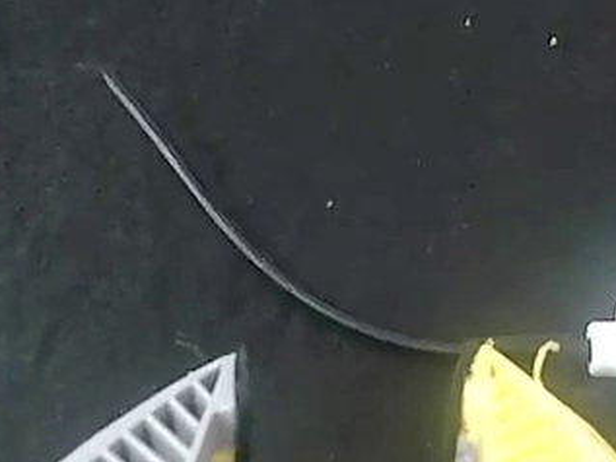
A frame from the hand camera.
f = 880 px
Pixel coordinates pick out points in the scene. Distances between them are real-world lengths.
From the spot at pixel (x=440, y=230) to the spot at pixel (x=313, y=179) it is 3.4 centimeters.
The 3D distance between the spot at pixel (x=216, y=309) and the spot at pixel (x=88, y=101) comes to 6.9 centimeters.
In this image, the depth of the spot at pixel (x=45, y=82) is roughly 23.5 centimeters.
Relative to the camera, the spot at pixel (x=88, y=101) sits at a depth of 23.1 centimeters.
Measured from the camera, the spot at pixel (x=222, y=352) is 19.7 centimeters away.
